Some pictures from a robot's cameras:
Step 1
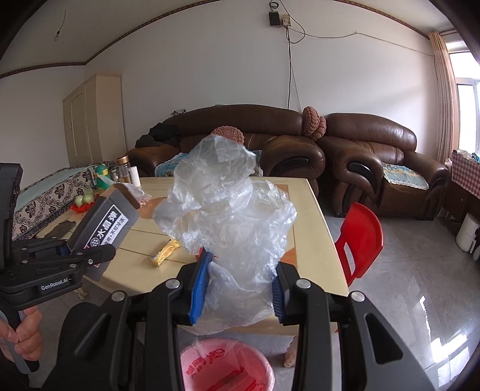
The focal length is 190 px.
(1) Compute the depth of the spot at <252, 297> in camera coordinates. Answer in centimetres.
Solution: 8.9 cm
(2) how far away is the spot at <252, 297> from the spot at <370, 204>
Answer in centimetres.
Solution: 166.8 cm
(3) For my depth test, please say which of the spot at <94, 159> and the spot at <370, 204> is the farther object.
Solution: The spot at <94, 159>
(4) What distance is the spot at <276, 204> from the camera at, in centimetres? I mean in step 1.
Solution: 10.6 cm
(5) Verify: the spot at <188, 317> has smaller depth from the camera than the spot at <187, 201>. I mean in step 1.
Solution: Yes
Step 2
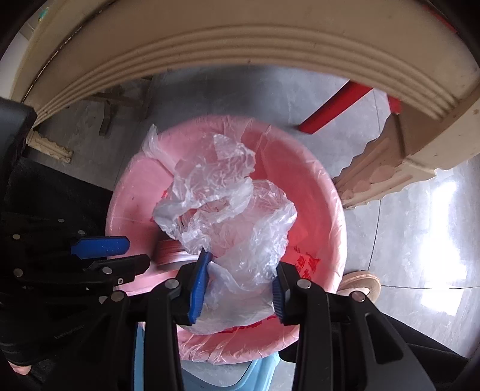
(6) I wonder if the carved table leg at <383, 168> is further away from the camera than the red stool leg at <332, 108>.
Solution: No
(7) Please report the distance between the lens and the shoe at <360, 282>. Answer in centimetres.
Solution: 30.9 cm
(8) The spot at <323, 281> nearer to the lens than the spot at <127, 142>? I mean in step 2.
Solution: Yes
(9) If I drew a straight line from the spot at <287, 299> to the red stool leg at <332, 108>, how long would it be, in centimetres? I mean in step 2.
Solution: 39.6 cm
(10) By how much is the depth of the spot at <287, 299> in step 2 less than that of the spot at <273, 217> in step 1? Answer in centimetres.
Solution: 3.3 cm
